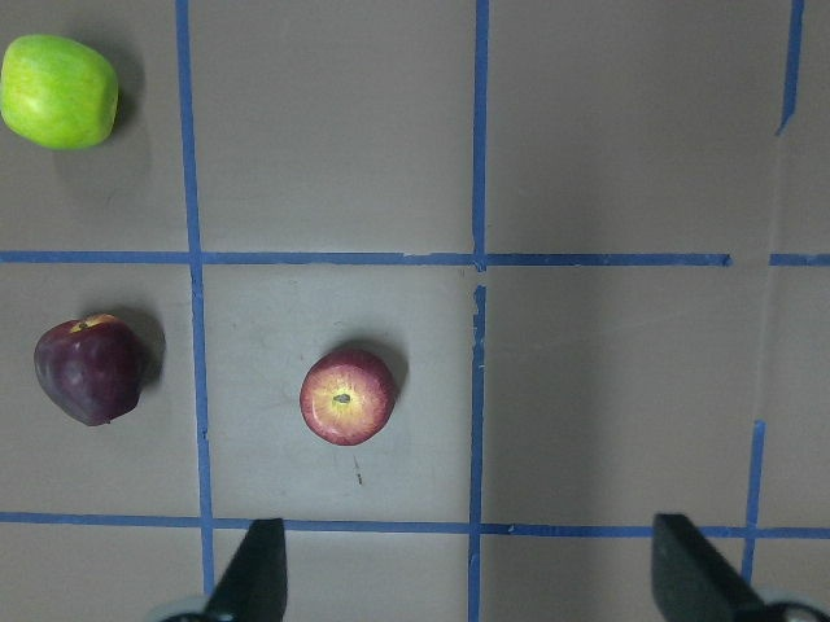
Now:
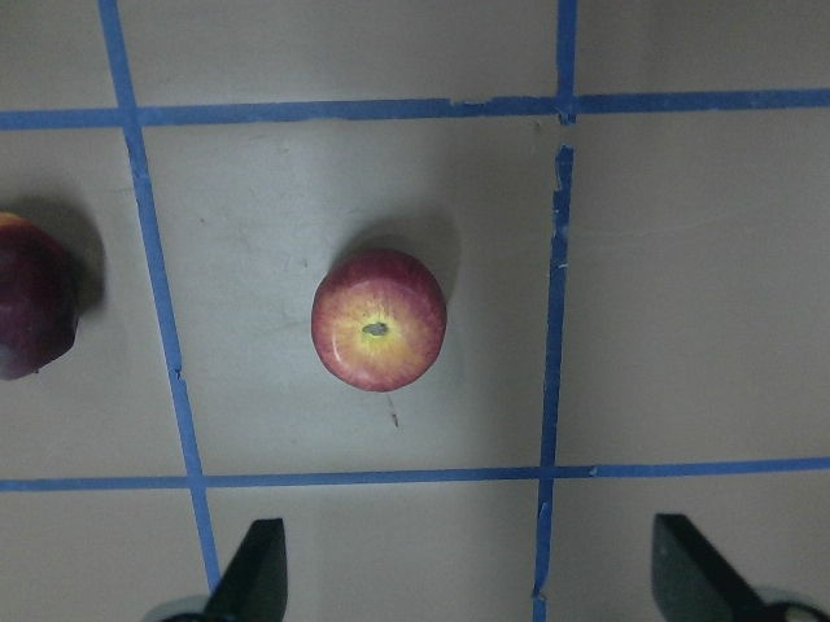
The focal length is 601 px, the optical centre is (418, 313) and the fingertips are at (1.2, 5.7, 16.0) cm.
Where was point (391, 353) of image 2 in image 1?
[351, 415]
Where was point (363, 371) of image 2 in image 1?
[332, 427]
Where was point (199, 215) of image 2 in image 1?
[232, 322]
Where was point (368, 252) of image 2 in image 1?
[344, 349]
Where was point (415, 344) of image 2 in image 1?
[368, 409]
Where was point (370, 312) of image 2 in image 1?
[339, 386]
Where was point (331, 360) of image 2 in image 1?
[310, 418]
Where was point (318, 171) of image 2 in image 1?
[315, 296]
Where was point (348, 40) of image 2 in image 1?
[339, 216]
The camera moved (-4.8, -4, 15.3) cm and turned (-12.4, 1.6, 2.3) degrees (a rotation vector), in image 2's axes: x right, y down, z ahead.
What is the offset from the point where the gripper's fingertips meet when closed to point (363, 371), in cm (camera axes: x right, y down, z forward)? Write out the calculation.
Match in image 1: (332, 427)
Lens distortion: small
Corrected for the turn = (332, 427) rotated by (12.4, -1.6, -2.3) degrees = (318, 299)
Parallax in y = 299 − 371 = -72 px
Pixels from centre = 299 − 313 = -14 px
Depth = (focal length × move down − pixels from centre × move ahead) ÷ parallax = (601 × (-4) − (-14) × 15.3) ÷ (-72) = (-2404 − (-214.2)) ÷ (-72) = -2189.8 ÷ (-72) = 30.4 cm
Right of the camera = (x − centre x) × depth ÷ focal length = (363 − 418) × 30.4 ÷ 601 = -2.8 cm
Down from the camera = (y − centre y) × depth ÷ focal length = (371 − 313) × 30.4 ÷ 601 = 2.9 cm
From the fingertips = (right, down, depth) − fingertips = (-2.8, 2.9, 30.4) − (1.2, 5.7, 16.0) = (-4.0, -2.8, 14.4) cm
Would the fingertips close on that exact spot? no
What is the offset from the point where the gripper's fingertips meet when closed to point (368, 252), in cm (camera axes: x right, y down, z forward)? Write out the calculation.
Match in image 1: (344, 349)
Lens distortion: small
Corrected for the turn = (344, 349) rotated by (12.4, -1.6, -2.3) degrees = (325, 221)
Parallax in x = 325 − 368 = -43 px
Pixels from centre = 325 − 418 = -93 px
Depth = (focal length × move right − pixels from centre × move ahead) ÷ parallax = (601 × (-4.8) − (-93) × 15.3) ÷ (-43) = (-2884.8 − (-1422.9)) ÷ (-43) = -1461.9 ÷ (-43) = 34.0 cm
Right of the camera = (x − centre x) × depth ÷ focal length = (368 − 418) × 34.0 ÷ 601 = -2.8 cm
Down from the camera = (y − centre y) × depth ÷ focal length = (252 − 313) × 34.0 ÷ 601 = -3.5 cm
From the fingertips = (right, down, depth) − fingertips = (-2.8, -3.5, 34.0) − (1.2, 5.7, 16.0) = (-4.0, -9.2, 18.0) cm
Would the fingertips close on that exact spot? no
